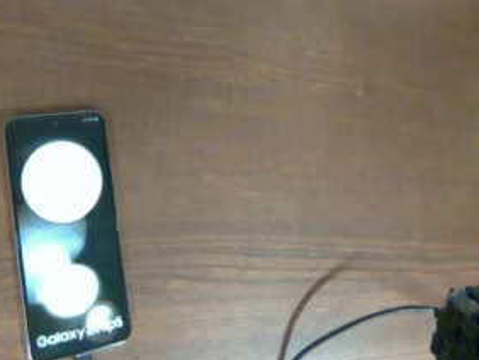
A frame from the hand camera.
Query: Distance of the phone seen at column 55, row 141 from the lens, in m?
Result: Around 0.39 metres.
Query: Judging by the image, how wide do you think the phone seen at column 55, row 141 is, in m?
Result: Around 0.07 metres.
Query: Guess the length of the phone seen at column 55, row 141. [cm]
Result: Around 16 centimetres.
